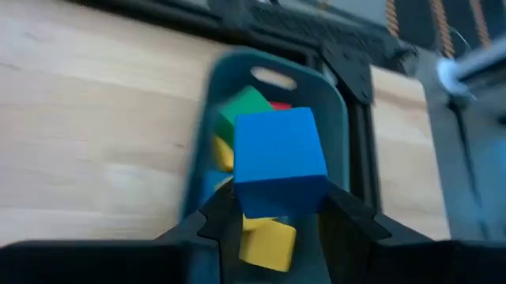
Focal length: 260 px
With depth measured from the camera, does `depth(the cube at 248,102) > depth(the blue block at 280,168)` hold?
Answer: yes
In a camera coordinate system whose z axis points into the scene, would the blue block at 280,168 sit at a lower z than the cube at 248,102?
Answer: yes
